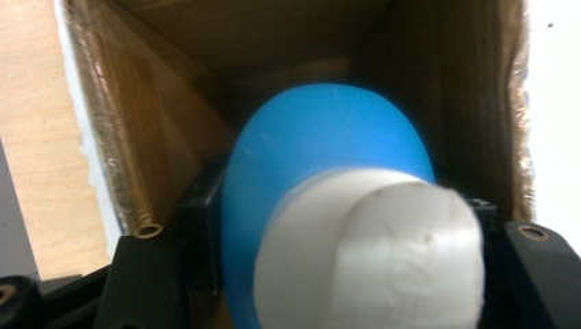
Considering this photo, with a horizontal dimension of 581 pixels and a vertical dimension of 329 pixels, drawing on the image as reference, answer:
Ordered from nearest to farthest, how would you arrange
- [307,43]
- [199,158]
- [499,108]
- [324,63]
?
[499,108] → [199,158] → [307,43] → [324,63]

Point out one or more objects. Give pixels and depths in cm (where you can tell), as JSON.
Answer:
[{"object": "white cap", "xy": [382, 252], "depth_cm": 5.2}, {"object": "blue bottle", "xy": [322, 158]}]

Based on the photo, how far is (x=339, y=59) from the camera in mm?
212

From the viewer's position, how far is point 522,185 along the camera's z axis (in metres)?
0.08

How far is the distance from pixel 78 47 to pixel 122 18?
0.02 metres

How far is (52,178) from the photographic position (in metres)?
0.25

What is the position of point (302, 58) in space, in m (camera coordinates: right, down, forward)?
(0.007, -0.069, 0.193)

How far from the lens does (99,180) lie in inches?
9.74

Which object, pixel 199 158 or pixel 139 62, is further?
pixel 199 158

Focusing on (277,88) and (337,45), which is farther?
(277,88)

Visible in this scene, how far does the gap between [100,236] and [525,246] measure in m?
0.29

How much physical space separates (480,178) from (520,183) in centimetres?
1.3

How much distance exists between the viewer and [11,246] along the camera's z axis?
263 mm

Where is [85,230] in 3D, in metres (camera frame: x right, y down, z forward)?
(-0.178, 0.058, 0.257)

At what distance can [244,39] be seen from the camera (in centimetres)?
12.8

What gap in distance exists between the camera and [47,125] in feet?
0.82

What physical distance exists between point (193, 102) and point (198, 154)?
0.03m

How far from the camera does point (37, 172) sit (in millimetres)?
254
